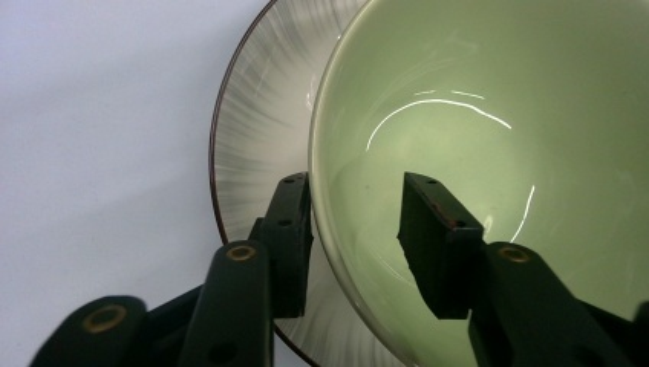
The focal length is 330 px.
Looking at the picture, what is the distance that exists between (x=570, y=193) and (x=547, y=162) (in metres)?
0.020

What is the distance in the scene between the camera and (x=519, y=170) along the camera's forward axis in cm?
18.6

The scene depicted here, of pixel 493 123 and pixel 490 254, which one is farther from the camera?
pixel 493 123

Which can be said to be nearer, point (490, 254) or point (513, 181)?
point (490, 254)

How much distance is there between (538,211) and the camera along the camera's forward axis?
184 mm

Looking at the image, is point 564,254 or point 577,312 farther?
point 564,254

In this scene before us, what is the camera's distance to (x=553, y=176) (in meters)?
0.182

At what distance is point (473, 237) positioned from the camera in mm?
75

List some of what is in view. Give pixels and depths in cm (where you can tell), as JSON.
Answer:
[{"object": "plate", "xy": [256, 144]}, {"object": "bowl", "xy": [489, 144], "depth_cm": 18.5}]

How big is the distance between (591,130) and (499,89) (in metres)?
0.050

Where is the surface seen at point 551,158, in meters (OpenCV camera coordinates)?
(0.125, -0.014, 0.181)

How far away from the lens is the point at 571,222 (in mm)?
178

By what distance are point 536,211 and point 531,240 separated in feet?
0.056

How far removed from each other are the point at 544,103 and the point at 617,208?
65 mm

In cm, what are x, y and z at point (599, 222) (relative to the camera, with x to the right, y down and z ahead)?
(14.3, 2.0, 17.2)

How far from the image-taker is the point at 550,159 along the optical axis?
0.596 ft

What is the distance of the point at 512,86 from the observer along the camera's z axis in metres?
0.175

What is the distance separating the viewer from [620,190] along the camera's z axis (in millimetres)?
166
